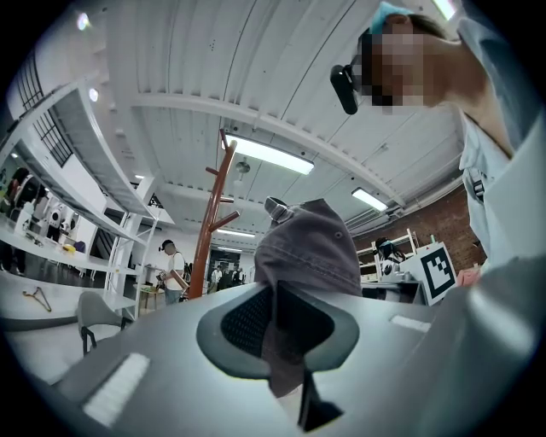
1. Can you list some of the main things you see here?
Gripper, grey-purple cap, table, chair, white shelves, ceiling lights, people
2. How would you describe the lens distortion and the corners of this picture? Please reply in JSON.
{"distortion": "strong fisheye curve", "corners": "dark"}
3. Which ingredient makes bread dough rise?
Yeast
4. Give the depth of the spot at [207, 226] relative to the camera. Measure in cm. Roughly is fine.
33
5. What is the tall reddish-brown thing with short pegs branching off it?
It looks like a wooden coat stand.
